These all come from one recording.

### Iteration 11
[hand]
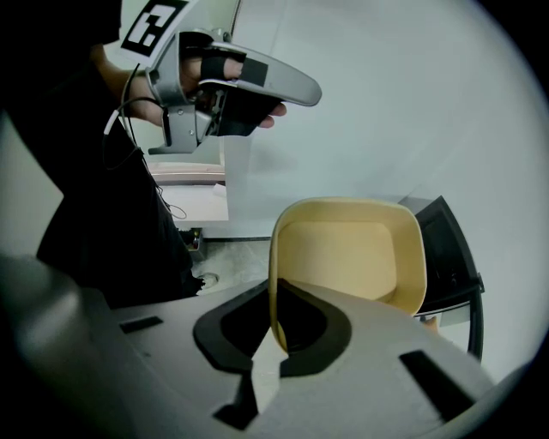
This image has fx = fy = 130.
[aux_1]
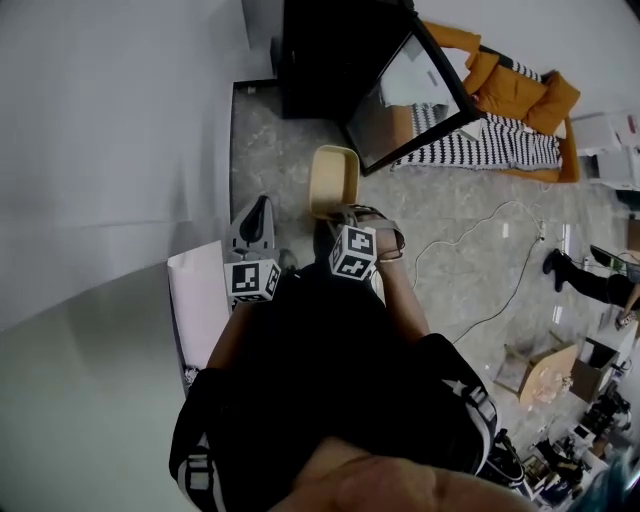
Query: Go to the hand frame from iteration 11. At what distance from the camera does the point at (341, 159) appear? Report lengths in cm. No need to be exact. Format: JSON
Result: {"result_cm": 48}
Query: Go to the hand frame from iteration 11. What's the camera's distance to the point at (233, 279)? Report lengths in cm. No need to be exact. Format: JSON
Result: {"result_cm": 94}

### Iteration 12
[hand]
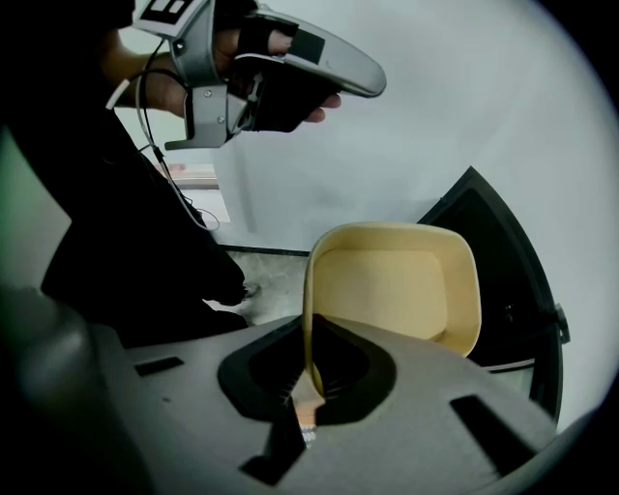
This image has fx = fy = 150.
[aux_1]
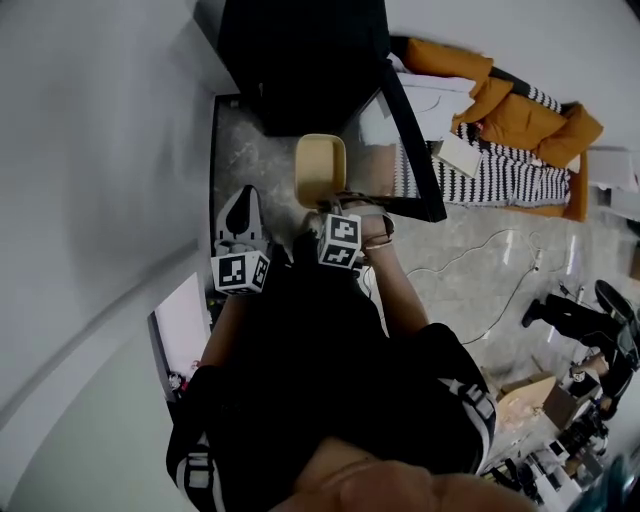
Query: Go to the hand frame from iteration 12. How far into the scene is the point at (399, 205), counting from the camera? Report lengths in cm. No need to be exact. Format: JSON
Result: {"result_cm": 70}
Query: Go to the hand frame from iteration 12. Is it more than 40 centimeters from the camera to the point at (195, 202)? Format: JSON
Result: {"result": true}
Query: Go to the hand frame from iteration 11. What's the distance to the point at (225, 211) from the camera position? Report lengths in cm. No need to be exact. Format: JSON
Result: {"result_cm": 79}
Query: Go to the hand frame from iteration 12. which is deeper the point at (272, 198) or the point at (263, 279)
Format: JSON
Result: {"result": "point at (263, 279)"}
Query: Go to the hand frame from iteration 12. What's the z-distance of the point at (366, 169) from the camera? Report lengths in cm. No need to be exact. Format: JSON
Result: {"result_cm": 55}
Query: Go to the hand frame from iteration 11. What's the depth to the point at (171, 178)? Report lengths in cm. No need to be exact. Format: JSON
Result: {"result_cm": 76}
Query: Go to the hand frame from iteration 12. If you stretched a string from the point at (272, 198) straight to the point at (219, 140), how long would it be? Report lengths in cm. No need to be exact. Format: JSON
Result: {"result_cm": 57}
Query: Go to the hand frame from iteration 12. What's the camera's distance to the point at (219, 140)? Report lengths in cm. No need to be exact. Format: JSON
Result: {"result_cm": 13}
